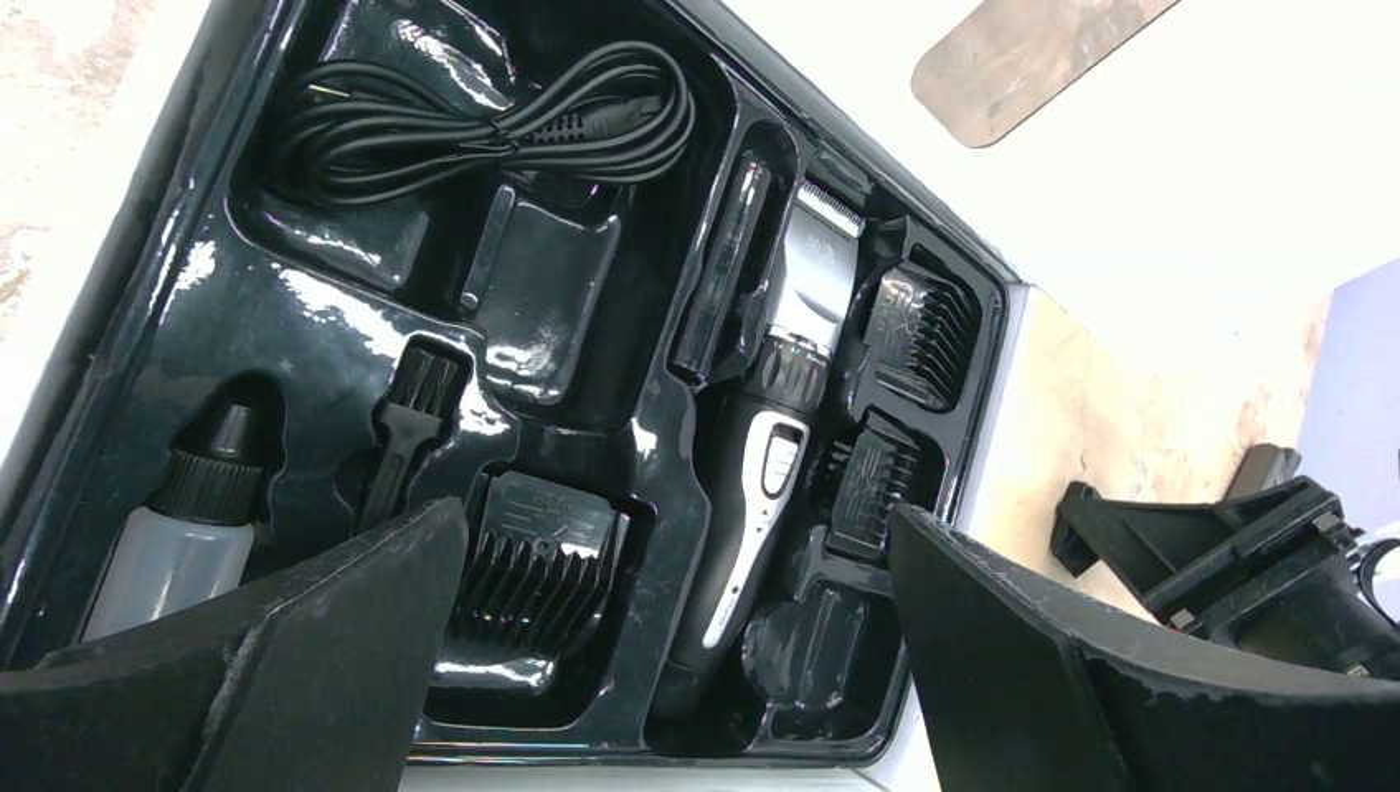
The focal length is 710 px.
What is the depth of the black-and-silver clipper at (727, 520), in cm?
23.1
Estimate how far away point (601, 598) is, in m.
0.190
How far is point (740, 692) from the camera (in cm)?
22.9
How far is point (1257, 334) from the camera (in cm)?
63.6
